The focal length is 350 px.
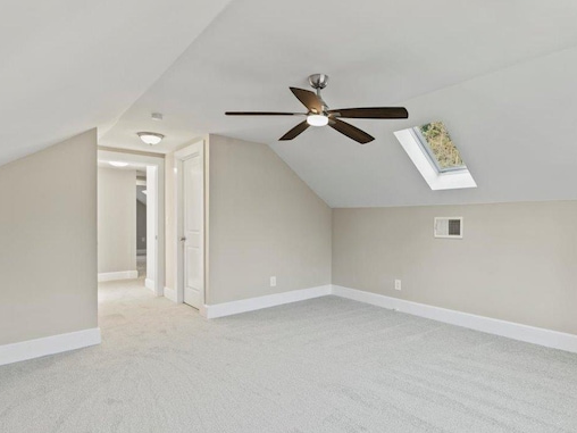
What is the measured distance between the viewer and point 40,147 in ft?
10.2

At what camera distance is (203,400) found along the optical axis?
2.33m

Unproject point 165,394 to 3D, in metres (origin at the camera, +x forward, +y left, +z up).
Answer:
(2.42, 0.83, -1.22)

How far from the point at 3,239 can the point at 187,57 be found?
228 centimetres

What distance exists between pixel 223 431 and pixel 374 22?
2.43 meters

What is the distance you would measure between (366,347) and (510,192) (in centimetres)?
209

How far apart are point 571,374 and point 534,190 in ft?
5.28

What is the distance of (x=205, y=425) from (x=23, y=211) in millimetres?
2491

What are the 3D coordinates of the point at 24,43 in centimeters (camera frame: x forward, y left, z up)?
(116, 81, 53)

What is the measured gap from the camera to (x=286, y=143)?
4561mm

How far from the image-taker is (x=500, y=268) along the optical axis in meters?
3.45

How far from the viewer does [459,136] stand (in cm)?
309

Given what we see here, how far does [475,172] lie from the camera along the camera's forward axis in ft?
10.9

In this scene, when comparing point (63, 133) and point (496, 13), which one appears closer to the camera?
point (496, 13)

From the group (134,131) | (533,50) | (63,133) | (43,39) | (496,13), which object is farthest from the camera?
(134,131)

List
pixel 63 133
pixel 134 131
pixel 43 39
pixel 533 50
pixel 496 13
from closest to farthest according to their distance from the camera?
pixel 43 39 < pixel 496 13 < pixel 533 50 < pixel 63 133 < pixel 134 131

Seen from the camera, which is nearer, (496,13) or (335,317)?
(496,13)

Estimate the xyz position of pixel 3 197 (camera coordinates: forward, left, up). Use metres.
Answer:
(3.15, 2.39, 0.16)

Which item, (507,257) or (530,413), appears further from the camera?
(507,257)

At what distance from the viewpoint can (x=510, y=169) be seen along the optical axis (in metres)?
3.07

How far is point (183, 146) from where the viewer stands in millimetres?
4893

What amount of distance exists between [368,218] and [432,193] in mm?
1165

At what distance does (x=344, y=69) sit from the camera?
8.07 feet
